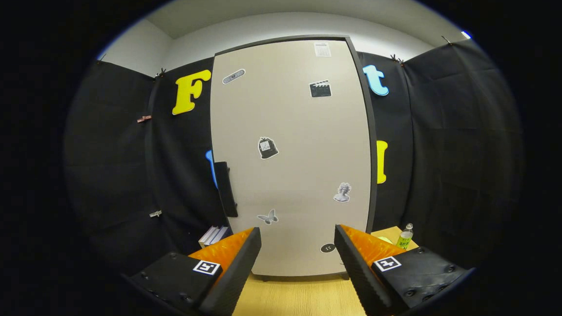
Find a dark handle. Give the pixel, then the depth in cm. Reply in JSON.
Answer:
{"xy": [225, 189], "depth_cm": 34.0}

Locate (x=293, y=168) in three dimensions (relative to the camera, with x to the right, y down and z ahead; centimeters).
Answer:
(2.4, 2.3, 31.8)

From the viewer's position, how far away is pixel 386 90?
2.770 ft

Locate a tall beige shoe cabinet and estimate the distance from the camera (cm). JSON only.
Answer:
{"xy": [292, 155], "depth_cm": 31.5}

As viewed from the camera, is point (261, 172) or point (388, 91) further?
point (388, 91)

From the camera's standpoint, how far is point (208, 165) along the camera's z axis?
850 millimetres

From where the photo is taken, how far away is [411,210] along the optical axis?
2.811ft

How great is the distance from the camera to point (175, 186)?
841 millimetres

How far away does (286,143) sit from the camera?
0.31 metres

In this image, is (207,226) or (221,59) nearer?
(221,59)

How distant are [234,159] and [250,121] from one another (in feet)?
0.32

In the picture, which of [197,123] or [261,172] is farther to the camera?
[197,123]

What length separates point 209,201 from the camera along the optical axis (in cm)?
86.4

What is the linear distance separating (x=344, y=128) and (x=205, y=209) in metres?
0.93

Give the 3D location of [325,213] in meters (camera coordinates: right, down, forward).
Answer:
(0.097, 0.140, 0.323)

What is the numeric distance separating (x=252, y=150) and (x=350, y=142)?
0.655 feet

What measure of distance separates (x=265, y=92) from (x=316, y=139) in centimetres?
15.5

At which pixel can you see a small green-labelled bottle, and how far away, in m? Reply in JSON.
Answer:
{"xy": [405, 237], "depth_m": 0.442}

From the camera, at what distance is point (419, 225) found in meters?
0.75

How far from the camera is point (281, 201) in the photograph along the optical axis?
332mm
